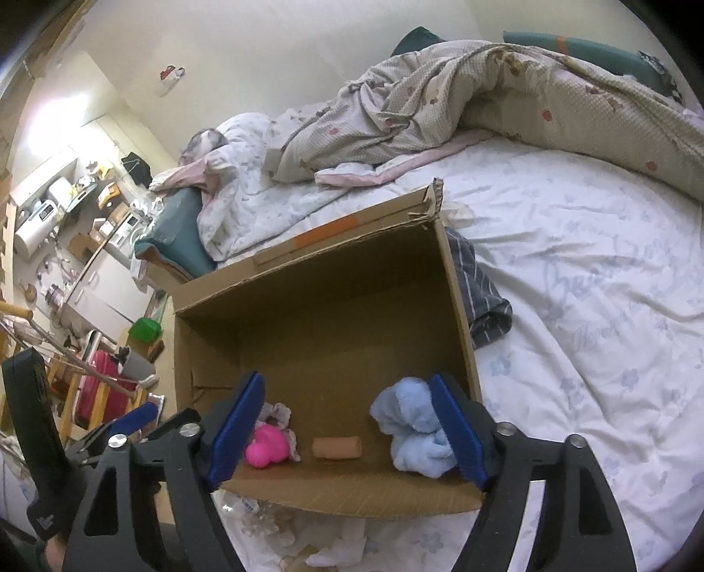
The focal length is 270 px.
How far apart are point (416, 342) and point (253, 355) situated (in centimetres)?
20.6

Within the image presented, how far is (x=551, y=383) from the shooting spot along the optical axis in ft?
0.65

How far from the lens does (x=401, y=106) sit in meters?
0.53

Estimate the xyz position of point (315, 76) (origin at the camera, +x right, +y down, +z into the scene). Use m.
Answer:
(-0.192, -1.288, 1.114)

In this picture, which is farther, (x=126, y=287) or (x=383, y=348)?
(x=126, y=287)

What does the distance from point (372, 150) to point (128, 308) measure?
8.691 ft

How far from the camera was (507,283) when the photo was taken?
27.1 cm

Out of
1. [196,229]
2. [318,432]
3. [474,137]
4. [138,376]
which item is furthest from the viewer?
[138,376]

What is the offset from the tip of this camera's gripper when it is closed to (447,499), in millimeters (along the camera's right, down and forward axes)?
(62, 88, 3)

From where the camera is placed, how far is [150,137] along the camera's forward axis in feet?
7.64

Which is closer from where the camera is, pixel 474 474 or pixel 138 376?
pixel 474 474

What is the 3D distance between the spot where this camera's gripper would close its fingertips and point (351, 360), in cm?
14.3

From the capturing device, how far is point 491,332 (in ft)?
0.83

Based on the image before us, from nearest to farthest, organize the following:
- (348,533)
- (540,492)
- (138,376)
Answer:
(540,492)
(348,533)
(138,376)

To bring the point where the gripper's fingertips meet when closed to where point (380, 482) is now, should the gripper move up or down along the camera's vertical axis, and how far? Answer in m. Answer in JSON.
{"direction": "down", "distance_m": 0.110}

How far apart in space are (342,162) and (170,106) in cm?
147.4

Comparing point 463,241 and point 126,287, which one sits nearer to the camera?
point 463,241

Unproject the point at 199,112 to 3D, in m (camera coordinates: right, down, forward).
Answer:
(-0.923, -1.179, 1.151)

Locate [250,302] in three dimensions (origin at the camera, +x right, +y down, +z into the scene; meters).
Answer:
(-0.099, -0.002, 0.257)

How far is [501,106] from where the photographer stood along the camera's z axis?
39.4 centimetres

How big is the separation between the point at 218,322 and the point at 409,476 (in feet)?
0.88

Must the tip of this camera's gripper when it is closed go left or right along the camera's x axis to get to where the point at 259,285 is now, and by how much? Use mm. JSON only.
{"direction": "left", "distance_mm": 78}

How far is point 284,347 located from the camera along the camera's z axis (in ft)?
1.02

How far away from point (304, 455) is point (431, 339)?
0.18m

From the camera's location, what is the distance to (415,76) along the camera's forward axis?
0.47m

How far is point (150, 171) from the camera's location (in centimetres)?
233.0

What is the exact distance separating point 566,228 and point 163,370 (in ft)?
6.63
